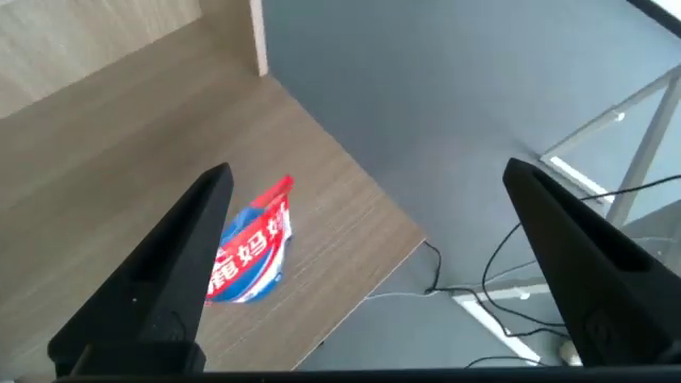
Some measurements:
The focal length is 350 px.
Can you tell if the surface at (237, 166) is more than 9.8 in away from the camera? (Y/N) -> Y
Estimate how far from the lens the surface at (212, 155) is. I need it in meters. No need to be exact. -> The camera is 0.48 m from the surface at (212, 155).
